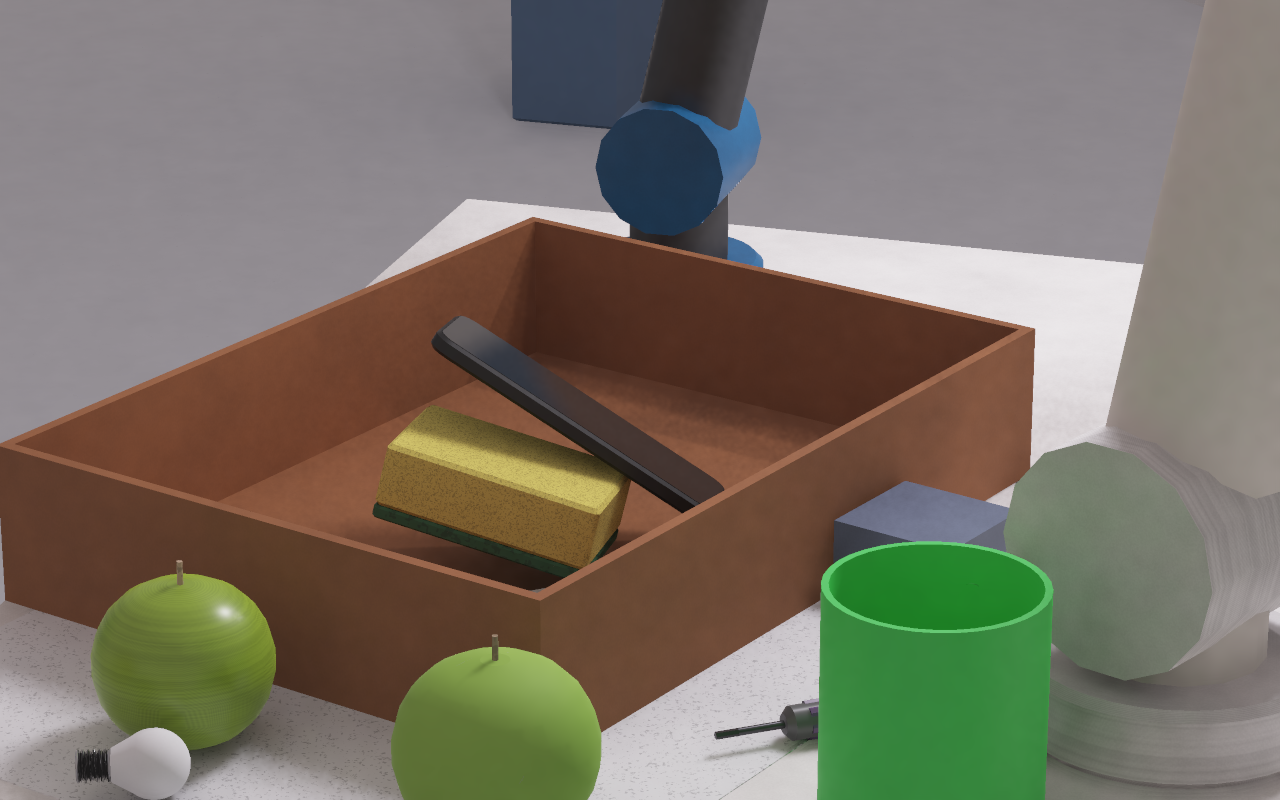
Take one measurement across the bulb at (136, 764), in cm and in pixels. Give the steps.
Real span: about 4.6 cm
Edge pixels: (75, 764), (190, 764)
Span in pixels = 190 - 75 = 115 px
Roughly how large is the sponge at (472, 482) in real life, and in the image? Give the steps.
Real span: about 11.0 cm
Edge pixels: (386, 455), (617, 529)
Span in pixels = sqrt((617 - 386)^2 + (529 - 455)^2) = 243 px
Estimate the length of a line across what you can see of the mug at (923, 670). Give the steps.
Real span: about 8.9 cm
Edge pixels: (819, 669), (1049, 673)
Span in pixels = sqrt((1049 - 819)^2 + (673 - 669)^2) = 230 px
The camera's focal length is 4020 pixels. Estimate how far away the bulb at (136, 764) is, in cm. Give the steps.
Depth = focal length * real span / span in pixels = 4020 * 4.6 / 115 = 160.8 cm
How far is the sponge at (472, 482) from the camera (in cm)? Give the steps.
Depth = focal length * real span / span in pixels = 4020 * 11.0 / 243 = 182.0 cm
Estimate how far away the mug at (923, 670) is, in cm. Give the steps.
Depth = focal length * real span / span in pixels = 4020 * 8.9 / 230 = 155.6 cm
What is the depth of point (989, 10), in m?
5.164
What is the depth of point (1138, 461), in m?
1.596
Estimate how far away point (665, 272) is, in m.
2.044
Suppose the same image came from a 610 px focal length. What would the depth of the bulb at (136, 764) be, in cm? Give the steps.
Depth = focal length * real span / span in pixels = 610 * 4.6 / 115 = 24.4 cm
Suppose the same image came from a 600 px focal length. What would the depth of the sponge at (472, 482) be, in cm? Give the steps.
Depth = focal length * real span / span in pixels = 600 * 11.0 / 243 = 27.2 cm
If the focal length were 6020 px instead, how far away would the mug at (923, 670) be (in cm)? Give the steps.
Depth = focal length * real span / span in pixels = 6020 * 8.9 / 230 = 232.9 cm
